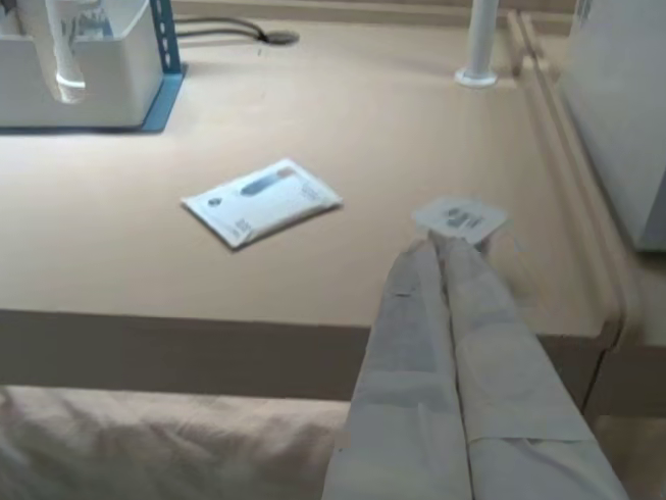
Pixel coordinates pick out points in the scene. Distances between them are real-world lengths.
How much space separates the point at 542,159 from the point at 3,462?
76.8 centimetres

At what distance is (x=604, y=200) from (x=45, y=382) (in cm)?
55.0

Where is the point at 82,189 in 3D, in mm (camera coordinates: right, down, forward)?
(-247, -59, 682)

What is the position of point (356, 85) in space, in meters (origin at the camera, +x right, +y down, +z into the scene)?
(0.032, -0.214, 0.882)

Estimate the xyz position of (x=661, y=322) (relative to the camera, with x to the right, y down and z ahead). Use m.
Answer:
(0.270, 0.059, 0.521)

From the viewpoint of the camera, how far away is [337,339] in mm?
528

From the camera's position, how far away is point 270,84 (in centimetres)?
88.8

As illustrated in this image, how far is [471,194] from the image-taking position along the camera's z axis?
672 millimetres

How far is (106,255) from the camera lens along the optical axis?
59.6 centimetres

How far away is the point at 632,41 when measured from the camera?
601 millimetres

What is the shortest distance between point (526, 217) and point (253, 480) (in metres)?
0.474

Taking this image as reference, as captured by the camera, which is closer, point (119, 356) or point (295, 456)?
point (119, 356)

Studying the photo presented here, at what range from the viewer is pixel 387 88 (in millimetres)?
876

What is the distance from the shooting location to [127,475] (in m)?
0.856

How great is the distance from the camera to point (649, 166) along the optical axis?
55.1cm

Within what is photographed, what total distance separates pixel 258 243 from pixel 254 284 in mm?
57

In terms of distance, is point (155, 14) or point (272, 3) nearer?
point (155, 14)

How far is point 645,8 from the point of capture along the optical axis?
57.2 cm

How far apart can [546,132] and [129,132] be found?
0.468 meters

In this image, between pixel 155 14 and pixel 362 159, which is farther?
pixel 155 14

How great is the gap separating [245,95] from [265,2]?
0.953 feet

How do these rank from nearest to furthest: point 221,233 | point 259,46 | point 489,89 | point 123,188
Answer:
1. point 221,233
2. point 123,188
3. point 489,89
4. point 259,46

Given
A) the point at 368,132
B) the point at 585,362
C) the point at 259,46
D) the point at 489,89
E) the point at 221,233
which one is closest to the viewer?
the point at 585,362
